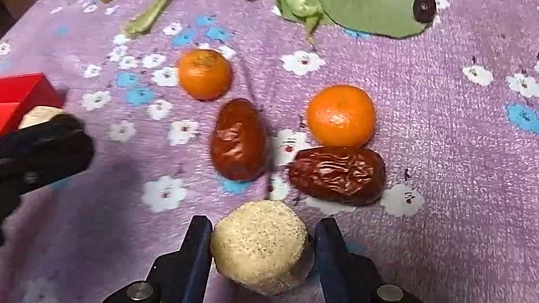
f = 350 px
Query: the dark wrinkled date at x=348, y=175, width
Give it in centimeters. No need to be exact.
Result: 2 cm
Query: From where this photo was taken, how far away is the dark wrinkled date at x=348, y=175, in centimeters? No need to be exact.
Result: 14 cm
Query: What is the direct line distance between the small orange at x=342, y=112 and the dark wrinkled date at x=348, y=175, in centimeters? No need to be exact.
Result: 3 cm
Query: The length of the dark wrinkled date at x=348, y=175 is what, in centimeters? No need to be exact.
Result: 4 cm
